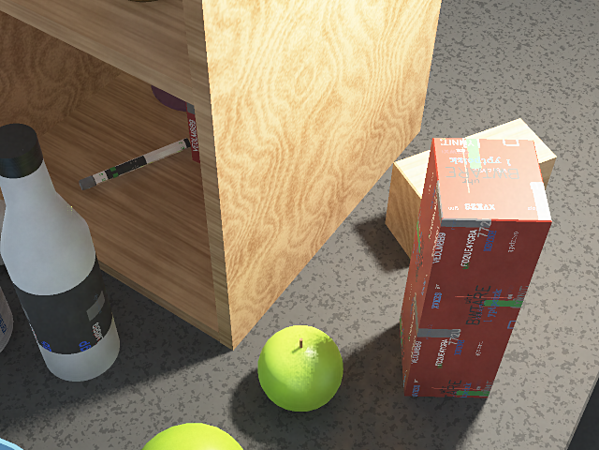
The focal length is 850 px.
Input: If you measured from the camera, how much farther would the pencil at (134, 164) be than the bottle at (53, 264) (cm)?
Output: 22.9 centimetres
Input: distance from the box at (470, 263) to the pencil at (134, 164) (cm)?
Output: 37.3 centimetres
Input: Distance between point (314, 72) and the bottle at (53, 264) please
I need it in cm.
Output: 21.7 centimetres
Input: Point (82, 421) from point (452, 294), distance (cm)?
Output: 29.6 centimetres
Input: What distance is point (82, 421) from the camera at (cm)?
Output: 64.4 centimetres
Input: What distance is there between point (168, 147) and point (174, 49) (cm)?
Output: 29.7 centimetres
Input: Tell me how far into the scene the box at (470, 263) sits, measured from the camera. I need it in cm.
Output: 53.2 centimetres
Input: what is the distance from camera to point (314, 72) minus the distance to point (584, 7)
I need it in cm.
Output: -40.6 centimetres
